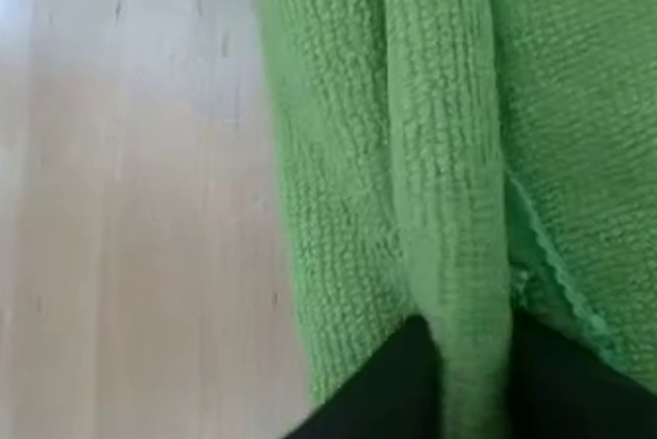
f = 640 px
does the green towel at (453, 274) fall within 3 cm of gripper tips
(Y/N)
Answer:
Y
